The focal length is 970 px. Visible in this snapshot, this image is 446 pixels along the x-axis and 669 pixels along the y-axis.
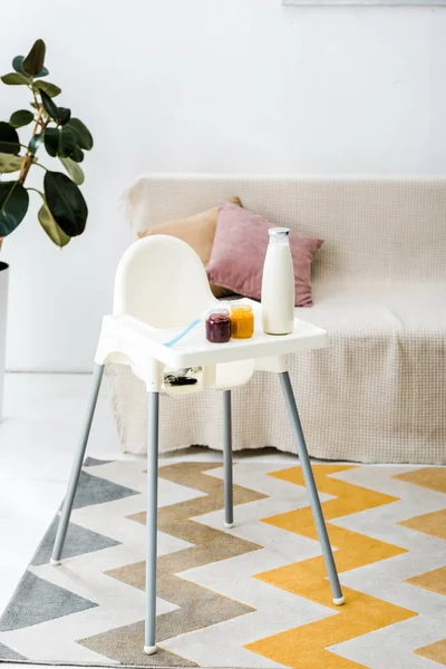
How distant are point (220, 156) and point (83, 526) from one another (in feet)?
5.64

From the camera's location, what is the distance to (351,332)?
296 cm

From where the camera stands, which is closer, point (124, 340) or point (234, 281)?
point (124, 340)

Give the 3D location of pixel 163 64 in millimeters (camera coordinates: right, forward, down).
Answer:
(-226, 3650, -1023)

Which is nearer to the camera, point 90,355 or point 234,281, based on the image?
point 234,281

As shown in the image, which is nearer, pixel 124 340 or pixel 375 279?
pixel 124 340

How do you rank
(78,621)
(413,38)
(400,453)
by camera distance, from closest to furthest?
(78,621), (400,453), (413,38)

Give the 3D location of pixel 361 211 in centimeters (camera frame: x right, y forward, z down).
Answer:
(50, 349, -45)

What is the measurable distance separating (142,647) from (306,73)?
7.75 ft

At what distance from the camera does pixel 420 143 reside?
3676 mm

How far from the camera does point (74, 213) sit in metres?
3.02

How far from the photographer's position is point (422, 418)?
2953 millimetres

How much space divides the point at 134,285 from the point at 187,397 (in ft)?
2.65

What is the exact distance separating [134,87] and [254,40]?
487mm

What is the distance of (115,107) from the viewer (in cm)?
369

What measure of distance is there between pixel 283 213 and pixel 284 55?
24.3 inches

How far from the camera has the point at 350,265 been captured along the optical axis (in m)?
3.50

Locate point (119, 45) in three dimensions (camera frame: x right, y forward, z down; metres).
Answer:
(-0.39, 3.64, -1.09)

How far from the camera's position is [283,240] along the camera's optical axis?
204 cm

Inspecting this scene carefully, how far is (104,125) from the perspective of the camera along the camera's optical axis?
3707 mm

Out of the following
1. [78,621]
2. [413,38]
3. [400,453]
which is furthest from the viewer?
[413,38]

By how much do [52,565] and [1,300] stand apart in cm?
116

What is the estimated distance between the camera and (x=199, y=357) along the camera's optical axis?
75.1 inches
